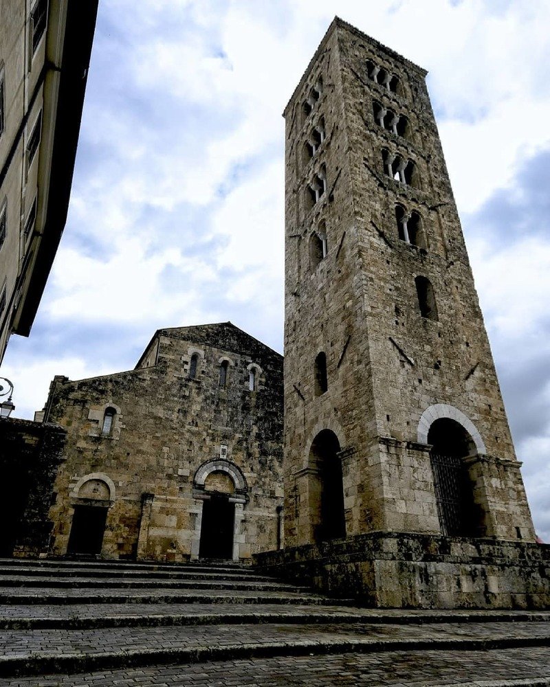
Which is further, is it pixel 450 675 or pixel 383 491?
pixel 383 491

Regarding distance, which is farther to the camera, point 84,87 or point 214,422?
point 214,422

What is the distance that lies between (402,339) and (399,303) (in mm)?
1102

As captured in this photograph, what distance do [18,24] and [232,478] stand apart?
1550 centimetres

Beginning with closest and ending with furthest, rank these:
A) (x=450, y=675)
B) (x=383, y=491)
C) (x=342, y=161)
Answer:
(x=450, y=675)
(x=383, y=491)
(x=342, y=161)

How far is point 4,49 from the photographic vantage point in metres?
7.46

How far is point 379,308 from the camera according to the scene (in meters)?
11.6

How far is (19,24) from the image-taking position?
317 inches

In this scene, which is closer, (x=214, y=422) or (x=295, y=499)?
(x=295, y=499)

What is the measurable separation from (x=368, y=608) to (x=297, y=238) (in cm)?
1212

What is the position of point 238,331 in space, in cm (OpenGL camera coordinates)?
(-173, 57, -2180)

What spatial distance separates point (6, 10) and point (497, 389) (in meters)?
13.1

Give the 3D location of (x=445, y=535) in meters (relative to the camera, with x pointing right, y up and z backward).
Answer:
(3.58, -4.02, -9.70)

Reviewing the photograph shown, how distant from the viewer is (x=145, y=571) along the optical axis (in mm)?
9484

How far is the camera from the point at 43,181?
1383 centimetres

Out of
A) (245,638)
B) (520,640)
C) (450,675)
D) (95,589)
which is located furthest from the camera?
(95,589)

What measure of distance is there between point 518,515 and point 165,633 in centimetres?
905

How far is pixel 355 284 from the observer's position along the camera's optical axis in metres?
12.1

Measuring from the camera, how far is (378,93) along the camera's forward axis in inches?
669

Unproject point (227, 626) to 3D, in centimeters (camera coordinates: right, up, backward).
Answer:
(-54, -323, -527)

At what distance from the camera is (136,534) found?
16.0m

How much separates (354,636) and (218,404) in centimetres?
1493

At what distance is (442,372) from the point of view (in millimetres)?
11742
